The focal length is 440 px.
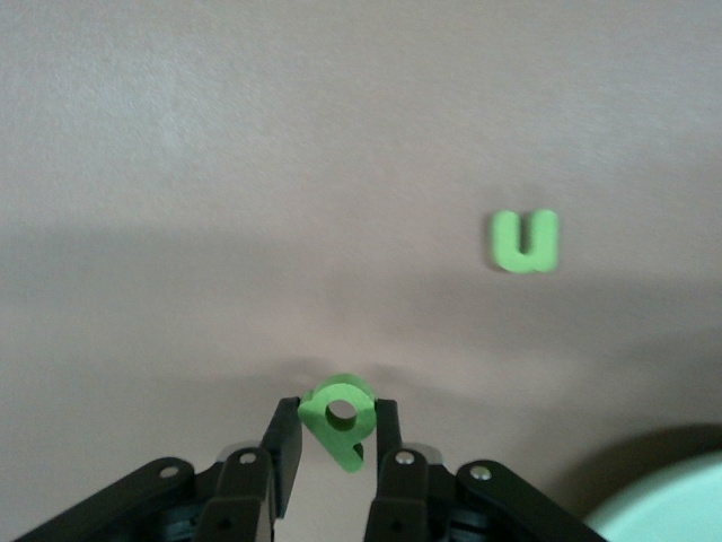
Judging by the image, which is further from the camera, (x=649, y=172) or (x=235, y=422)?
(x=235, y=422)

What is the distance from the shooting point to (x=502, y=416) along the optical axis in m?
0.187

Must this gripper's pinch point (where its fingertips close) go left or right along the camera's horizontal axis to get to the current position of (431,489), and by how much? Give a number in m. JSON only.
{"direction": "right", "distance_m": 0.027}

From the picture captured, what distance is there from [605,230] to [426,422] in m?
0.108

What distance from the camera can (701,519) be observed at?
185mm

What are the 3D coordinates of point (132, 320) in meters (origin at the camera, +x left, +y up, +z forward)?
(0.100, -0.019, 0.187)

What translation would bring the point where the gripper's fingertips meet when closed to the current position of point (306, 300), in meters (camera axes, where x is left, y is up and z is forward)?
(0.014, 0.052, 0.018)

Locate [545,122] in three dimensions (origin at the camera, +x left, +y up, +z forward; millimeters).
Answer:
(-69, 59, 167)

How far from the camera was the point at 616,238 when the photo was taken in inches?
6.81

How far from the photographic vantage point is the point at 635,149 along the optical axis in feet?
0.548

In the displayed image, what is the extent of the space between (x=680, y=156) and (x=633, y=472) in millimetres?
133

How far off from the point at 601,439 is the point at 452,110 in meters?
0.152

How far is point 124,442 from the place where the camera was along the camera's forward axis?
19.6 centimetres

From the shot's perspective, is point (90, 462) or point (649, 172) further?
point (90, 462)

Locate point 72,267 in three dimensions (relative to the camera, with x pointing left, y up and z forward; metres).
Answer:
(0.124, 0.004, 0.184)

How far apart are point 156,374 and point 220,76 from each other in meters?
0.127

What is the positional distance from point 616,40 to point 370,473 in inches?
7.89

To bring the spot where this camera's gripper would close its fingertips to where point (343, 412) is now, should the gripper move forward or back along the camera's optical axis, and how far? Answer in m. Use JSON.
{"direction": "forward", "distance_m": 0.026}

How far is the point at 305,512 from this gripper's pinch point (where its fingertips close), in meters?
0.059

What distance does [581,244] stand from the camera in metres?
0.174

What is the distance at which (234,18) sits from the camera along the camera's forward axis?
0.542 ft

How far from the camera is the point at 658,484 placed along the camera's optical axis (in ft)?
0.540

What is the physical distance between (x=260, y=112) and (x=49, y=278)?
4.53 inches

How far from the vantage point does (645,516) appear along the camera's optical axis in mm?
186
